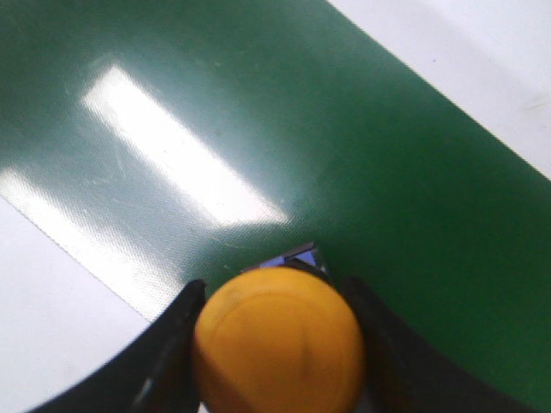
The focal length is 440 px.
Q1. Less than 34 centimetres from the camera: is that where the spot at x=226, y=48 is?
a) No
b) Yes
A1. b) Yes

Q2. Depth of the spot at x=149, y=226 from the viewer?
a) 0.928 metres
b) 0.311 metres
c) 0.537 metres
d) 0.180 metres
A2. d) 0.180 metres

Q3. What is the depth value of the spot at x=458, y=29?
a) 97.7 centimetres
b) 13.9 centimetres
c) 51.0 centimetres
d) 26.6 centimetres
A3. d) 26.6 centimetres

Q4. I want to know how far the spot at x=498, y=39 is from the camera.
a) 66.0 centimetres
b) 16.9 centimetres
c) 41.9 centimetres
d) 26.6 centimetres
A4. d) 26.6 centimetres

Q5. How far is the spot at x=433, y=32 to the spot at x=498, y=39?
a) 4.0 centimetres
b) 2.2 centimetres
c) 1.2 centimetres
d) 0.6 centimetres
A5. a) 4.0 centimetres

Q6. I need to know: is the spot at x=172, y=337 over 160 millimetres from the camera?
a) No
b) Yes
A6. a) No

